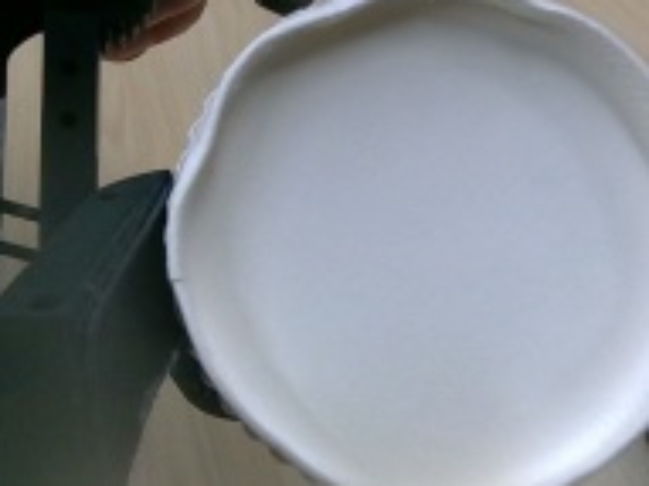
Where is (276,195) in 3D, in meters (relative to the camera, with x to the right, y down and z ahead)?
(-0.005, -0.005, 0.082)

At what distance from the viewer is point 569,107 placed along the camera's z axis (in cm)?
8.2

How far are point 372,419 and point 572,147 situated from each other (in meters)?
0.037

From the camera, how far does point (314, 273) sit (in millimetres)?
82

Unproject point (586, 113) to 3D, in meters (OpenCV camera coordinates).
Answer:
(0.030, -0.015, 0.082)

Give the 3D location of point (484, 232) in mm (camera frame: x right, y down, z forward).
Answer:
(18, -1, 82)

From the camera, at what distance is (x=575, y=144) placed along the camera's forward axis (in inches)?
3.25

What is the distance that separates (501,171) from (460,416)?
0.088ft

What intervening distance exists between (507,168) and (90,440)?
51mm

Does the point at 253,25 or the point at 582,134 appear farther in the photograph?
the point at 253,25

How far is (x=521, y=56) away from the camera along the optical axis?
0.082m

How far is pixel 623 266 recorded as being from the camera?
0.082 metres

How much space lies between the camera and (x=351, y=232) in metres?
0.082

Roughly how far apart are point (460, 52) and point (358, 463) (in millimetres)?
46

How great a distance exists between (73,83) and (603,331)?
103mm

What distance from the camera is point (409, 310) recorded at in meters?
0.081

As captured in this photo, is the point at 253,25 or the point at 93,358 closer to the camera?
the point at 93,358

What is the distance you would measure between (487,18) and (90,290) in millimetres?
51

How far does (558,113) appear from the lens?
8.2cm

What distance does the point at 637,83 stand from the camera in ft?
0.262

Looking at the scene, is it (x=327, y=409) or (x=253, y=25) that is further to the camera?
(x=253, y=25)
